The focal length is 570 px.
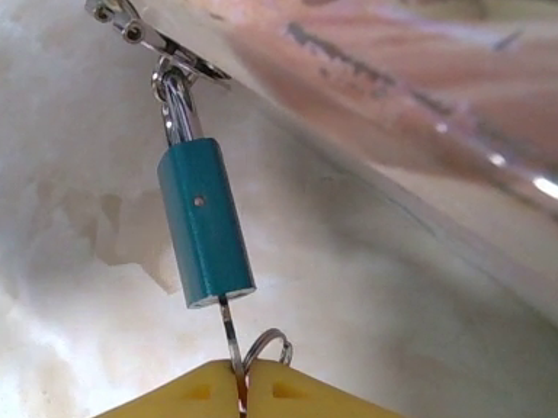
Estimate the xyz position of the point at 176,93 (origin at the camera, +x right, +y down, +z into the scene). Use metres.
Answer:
(-0.017, -0.019, 0.094)

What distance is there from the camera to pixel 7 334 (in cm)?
17.9

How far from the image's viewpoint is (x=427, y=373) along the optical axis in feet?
0.38

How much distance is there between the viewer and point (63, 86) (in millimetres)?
214

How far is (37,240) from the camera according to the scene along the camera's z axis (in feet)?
0.62

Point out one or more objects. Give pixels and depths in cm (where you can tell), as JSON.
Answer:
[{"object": "padlock", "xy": [205, 222], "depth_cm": 8.8}, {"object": "hasp", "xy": [119, 12]}, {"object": "key ring", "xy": [269, 347]}, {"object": "thin key", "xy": [233, 346]}]

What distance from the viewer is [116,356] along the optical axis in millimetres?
154

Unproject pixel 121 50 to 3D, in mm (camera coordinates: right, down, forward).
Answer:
(-58, -59, 204)

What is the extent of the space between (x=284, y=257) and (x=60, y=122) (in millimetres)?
115

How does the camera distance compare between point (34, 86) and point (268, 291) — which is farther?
point (34, 86)

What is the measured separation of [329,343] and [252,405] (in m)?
0.05

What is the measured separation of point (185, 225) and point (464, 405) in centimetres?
6.3

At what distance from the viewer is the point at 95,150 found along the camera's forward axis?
0.624ft

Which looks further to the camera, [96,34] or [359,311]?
[96,34]

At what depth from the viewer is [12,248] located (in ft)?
0.64

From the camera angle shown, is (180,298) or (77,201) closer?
(180,298)

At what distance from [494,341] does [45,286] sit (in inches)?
5.22

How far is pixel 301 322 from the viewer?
0.430 feet
